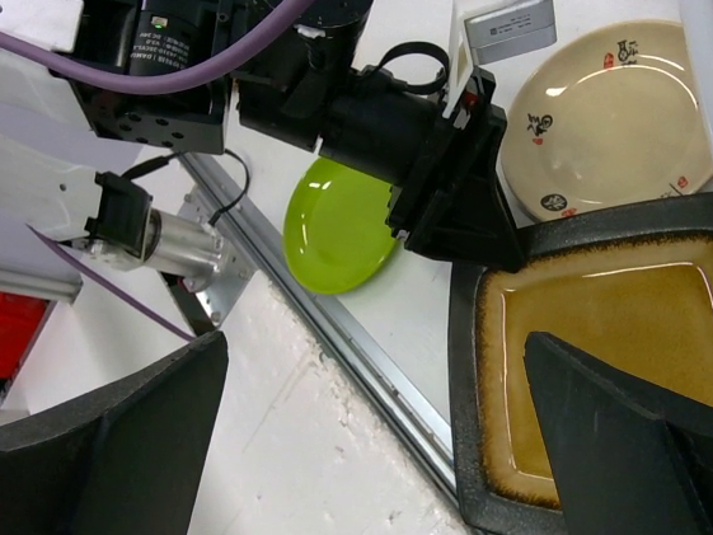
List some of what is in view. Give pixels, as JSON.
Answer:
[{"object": "brown square plate", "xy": [615, 362]}]

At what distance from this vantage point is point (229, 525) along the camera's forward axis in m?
0.487

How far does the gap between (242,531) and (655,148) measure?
0.474 meters

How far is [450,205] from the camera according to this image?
287 millimetres

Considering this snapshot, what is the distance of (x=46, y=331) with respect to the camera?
35.37 inches

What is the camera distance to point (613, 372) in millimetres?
102

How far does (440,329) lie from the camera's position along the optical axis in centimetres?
39.0

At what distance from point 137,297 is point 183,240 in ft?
0.677

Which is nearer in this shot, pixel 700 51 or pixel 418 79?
pixel 700 51

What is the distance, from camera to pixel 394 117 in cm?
26.9

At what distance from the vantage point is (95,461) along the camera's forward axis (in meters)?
0.082

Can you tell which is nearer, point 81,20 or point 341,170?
point 81,20

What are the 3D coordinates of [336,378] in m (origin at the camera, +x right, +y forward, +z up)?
(-0.018, 0.442, -0.097)

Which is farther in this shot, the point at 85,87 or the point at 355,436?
the point at 355,436

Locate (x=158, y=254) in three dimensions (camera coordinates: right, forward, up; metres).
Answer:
(-0.211, 0.542, 0.014)

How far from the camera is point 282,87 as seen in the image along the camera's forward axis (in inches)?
9.98

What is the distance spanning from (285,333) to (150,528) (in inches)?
15.69

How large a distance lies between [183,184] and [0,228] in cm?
30.0
